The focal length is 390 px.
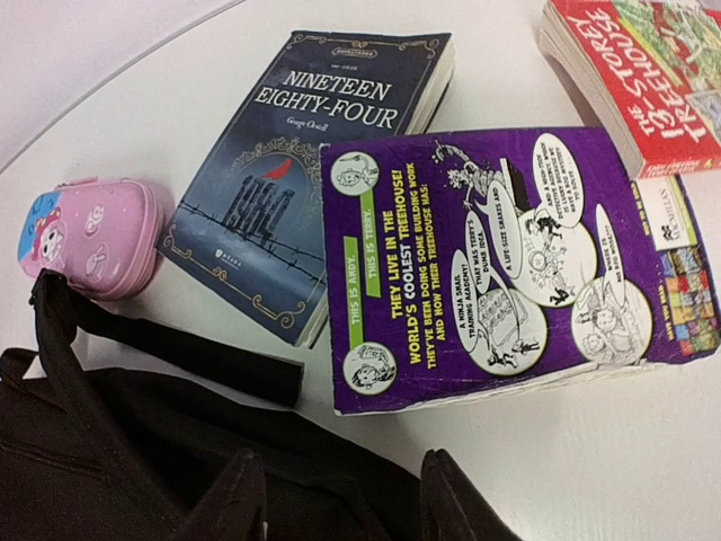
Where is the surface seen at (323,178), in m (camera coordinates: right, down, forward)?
(-0.014, -0.045, 0.186)

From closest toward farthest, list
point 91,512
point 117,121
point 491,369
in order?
point 491,369, point 91,512, point 117,121

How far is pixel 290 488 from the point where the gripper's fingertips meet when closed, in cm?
6.6

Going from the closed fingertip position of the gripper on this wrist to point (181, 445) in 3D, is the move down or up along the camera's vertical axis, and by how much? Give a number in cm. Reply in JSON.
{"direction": "down", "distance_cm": 2.9}

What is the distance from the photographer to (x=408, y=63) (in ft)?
0.725

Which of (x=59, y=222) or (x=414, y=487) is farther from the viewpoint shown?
(x=59, y=222)

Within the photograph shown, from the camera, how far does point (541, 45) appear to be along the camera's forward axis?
217 mm

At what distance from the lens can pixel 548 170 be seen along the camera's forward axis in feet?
0.562

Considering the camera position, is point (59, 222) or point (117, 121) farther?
point (117, 121)

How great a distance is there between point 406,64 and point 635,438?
0.839 feet

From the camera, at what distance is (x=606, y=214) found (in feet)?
0.528

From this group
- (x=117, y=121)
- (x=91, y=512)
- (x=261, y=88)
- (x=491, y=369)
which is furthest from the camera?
(x=117, y=121)

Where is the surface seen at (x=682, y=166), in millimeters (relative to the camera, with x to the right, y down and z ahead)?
(171, -55, 146)

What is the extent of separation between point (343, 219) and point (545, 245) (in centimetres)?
9.6

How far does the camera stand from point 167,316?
26.4 centimetres

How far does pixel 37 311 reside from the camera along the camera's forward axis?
0.680 feet

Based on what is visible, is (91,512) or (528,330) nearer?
(528,330)

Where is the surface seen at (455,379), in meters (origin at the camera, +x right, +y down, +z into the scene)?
(0.044, 0.046, 0.158)

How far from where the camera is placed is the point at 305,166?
231 millimetres

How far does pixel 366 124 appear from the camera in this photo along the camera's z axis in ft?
0.728

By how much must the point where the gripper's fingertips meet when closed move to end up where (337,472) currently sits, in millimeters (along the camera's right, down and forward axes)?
(-8, 30, 49)

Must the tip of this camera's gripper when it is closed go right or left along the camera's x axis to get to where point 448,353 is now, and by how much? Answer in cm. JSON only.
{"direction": "right", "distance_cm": 3.9}

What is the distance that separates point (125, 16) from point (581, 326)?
56.8cm

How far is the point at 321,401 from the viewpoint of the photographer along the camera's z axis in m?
0.212

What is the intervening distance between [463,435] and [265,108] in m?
0.250

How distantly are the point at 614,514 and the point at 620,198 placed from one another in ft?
0.543

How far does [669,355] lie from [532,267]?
81 millimetres
